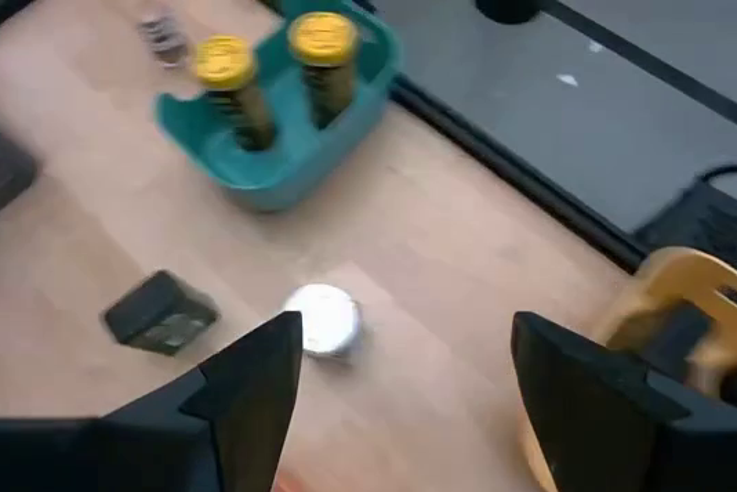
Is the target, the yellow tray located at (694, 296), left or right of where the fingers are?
right

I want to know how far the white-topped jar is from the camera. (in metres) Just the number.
0.287

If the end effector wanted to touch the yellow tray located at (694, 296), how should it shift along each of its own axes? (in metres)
right: 0.215; down: 0.079; forward: 0.177

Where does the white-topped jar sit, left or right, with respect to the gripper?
left

